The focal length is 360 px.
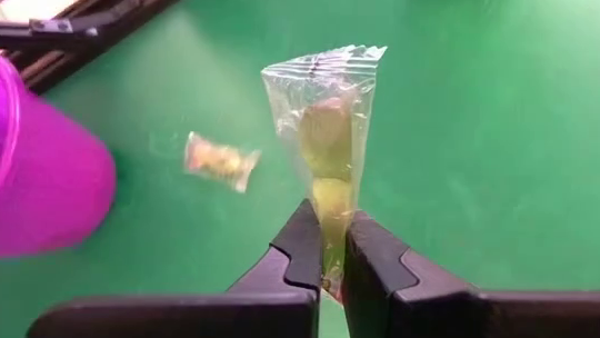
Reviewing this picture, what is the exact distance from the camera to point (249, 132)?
33.6 centimetres

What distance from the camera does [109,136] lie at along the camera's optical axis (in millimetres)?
379

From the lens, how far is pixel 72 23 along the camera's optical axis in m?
0.382

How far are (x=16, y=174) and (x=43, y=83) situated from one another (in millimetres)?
238

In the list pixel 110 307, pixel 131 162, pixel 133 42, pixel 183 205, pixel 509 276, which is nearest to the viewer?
pixel 110 307

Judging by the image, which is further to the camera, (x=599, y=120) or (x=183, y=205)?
(x=183, y=205)

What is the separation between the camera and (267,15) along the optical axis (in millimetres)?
369

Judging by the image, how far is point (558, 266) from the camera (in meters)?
0.246

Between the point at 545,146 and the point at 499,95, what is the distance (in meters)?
0.052

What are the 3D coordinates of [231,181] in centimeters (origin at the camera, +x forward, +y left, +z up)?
(32.6, 6.1, -1.1)

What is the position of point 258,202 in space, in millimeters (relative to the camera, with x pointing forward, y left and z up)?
(315, 36, -29)

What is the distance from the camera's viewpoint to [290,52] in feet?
1.144

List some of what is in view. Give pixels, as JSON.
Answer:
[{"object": "clear greenish-wrapped candy", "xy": [327, 139]}]

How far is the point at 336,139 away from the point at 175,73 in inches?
13.15

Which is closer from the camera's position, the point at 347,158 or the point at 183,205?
the point at 347,158

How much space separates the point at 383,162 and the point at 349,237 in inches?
8.78

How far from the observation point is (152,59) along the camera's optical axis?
0.393 m

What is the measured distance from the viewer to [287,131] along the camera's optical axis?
10.0 centimetres
